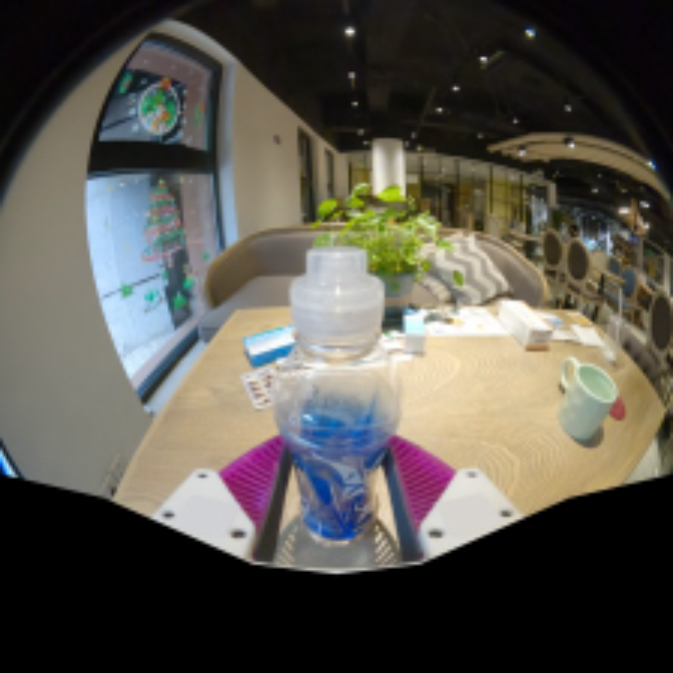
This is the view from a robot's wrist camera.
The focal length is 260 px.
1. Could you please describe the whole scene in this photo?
A fisheye view shows a wooden table in a café-like room, with a clear bottle with blue markings in the foreground, a pale green mug, a leafy plant and some boxes and papers. Behind the table is a curved sofa with a zigzag-patterned cushion, and a window on the left has Christmas tree decorations. The dark ceiling is dotted with small lights, and there are more chairs off to the right.
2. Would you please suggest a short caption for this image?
Gripper at a bottle on a wooden table
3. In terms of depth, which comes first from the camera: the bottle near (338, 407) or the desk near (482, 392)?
The bottle
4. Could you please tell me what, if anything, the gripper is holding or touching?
A clear plastic bottle with blue markings
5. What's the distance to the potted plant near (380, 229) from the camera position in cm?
About 46.7 centimeters
